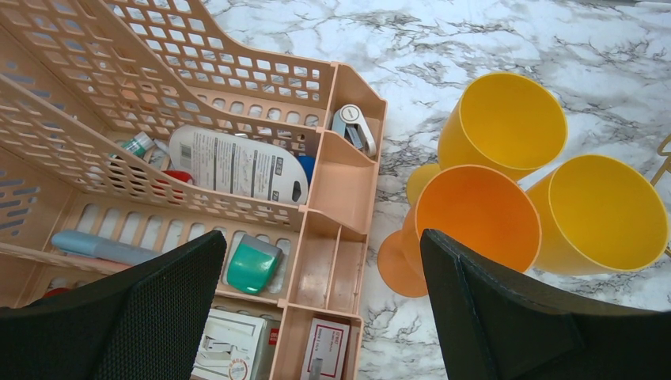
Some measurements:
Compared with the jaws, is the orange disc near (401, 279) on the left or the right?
right
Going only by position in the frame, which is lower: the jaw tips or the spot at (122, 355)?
the spot at (122, 355)
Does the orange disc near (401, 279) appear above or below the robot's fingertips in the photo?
below
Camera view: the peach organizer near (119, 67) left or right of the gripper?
left
